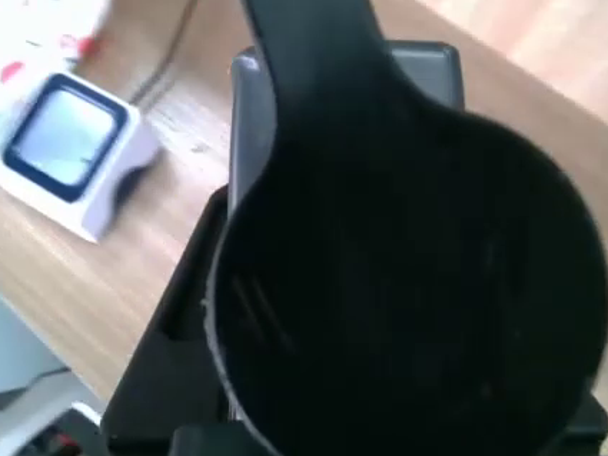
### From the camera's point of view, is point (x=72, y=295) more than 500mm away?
Nope

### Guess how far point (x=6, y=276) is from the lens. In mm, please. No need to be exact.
~383mm

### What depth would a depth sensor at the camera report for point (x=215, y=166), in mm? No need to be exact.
~423mm

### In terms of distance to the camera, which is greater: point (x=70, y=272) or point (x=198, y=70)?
Point (x=198, y=70)

